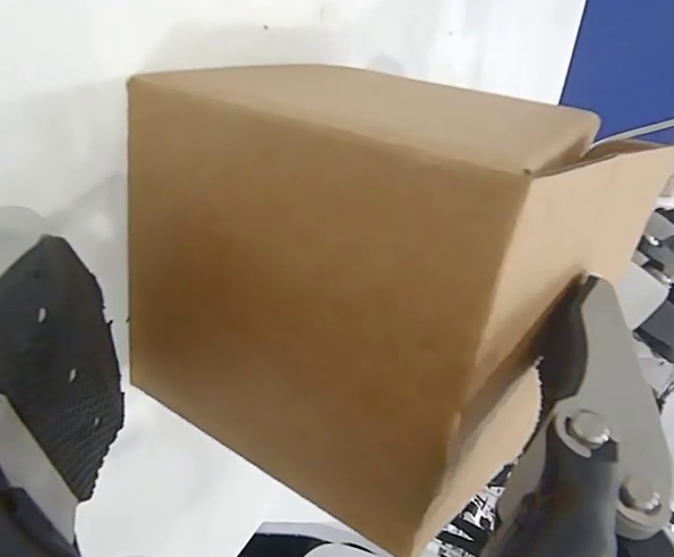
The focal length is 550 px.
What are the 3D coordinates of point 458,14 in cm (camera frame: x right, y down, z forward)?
(5.6, -12.2, 24.9)

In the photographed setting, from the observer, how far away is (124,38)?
0.101m

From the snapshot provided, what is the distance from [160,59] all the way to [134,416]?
0.094 m

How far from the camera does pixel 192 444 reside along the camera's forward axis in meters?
0.178

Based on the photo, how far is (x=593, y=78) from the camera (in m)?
1.020

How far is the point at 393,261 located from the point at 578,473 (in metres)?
0.040

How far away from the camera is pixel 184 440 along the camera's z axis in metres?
0.174

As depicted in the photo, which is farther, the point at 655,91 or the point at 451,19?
the point at 655,91

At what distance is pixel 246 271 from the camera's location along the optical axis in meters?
0.104

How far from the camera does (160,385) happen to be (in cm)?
13.0

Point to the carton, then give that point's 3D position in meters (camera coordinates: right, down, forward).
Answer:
[320, 281], at (-0.003, 0.001, 0.097)

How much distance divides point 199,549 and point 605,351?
17.4cm

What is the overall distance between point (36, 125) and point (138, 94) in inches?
0.84

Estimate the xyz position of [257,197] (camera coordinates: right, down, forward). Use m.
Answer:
(-0.014, -0.014, 0.097)

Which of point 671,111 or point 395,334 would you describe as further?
point 671,111

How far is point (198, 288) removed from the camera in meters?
0.112

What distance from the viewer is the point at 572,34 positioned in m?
0.489

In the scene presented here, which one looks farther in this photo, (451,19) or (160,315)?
(451,19)
